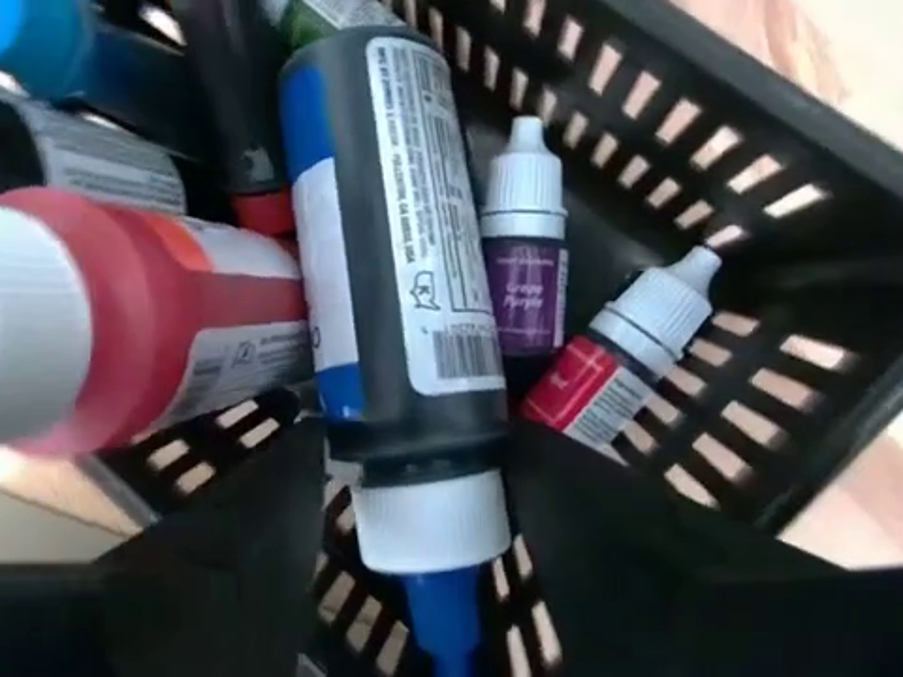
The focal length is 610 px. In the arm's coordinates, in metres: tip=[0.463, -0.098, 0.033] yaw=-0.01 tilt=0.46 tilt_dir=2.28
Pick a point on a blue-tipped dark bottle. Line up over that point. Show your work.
Blue-tipped dark bottle: at (396, 320)
Where the gripper would land: (422, 449)
Error right in the image ≈ -0.001 m
Error up in the image ≈ 0.023 m
Image right, in the arm's axes = (cos(yaw), sin(yaw)) = (cos(-0.01), sin(-0.01)) = (1.000, -0.010)
Image up, in the arm's axes = (-sin(yaw), cos(yaw)) = (0.010, 1.000)
Move = error right · image right + error up · image up = -0.001 · (1.000, -0.010) + 0.023 · (0.010, 1.000) = (-0.001, 0.023) m
Target = tip + move = (0.463, -0.098) + (-0.001, 0.023) = (0.462, -0.075) m
Distance to move = √((-0.001)² + 0.023²) = 0.023 m
Lined up before moving (within 0.02 m)? 0.023 ≥ 0.02, so no
